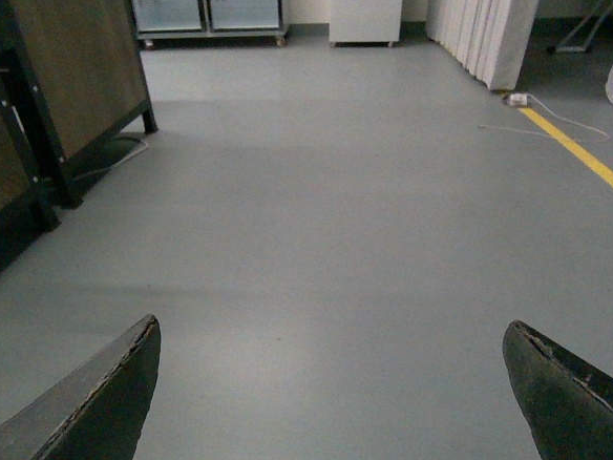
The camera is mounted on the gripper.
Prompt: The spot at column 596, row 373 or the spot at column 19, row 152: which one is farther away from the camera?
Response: the spot at column 19, row 152

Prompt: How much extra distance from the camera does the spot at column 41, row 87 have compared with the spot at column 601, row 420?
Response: roughly 103.4 centimetres

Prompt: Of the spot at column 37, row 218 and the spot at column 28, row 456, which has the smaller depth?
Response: the spot at column 28, row 456

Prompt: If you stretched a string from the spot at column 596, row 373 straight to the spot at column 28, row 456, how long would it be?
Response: roughly 9.7 centimetres

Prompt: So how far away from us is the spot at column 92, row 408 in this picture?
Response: roughly 6.9 centimetres

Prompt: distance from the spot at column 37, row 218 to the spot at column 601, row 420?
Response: roughly 133.9 centimetres

